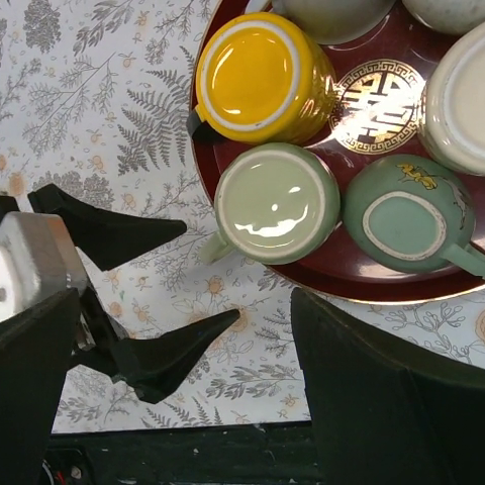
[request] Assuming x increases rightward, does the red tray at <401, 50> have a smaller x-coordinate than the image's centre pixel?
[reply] No.
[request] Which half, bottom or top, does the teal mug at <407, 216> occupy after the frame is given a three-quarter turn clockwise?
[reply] Top.
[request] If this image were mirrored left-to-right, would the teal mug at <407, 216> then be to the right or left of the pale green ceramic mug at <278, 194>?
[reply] Left.
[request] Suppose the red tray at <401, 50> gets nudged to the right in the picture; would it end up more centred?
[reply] No.
